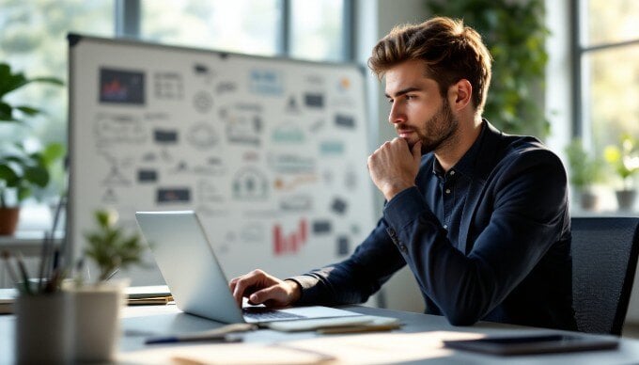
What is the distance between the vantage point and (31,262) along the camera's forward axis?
3676 millimetres

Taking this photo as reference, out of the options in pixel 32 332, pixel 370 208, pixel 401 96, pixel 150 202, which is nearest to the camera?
pixel 32 332

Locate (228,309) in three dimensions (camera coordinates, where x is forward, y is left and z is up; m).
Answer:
(1.47, 0.16, -0.23)

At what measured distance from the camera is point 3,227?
383cm

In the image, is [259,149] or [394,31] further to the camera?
[259,149]

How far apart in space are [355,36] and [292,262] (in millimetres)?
1541

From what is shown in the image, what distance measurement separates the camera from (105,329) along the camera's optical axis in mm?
1099

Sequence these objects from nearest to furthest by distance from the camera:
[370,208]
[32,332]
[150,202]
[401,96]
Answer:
[32,332], [401,96], [150,202], [370,208]

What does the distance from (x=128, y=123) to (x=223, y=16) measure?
3.53 feet

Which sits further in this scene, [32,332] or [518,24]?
[518,24]

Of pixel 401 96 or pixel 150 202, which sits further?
pixel 150 202

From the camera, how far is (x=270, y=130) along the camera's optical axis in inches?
172

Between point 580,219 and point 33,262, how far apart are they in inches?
103

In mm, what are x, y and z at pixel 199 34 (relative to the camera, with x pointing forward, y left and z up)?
(4570, 665, 822)

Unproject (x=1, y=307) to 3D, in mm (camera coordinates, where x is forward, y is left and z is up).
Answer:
(1717, 664, -260)

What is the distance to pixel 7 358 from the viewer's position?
113cm

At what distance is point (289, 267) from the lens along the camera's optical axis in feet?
14.2

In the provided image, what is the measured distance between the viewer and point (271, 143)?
437 cm

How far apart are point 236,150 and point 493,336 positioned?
301cm

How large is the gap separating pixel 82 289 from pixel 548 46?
4.31m

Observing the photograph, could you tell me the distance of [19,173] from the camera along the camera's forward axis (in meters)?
3.71

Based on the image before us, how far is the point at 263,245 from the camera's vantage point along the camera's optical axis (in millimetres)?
4281

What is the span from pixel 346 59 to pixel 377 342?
3.89m
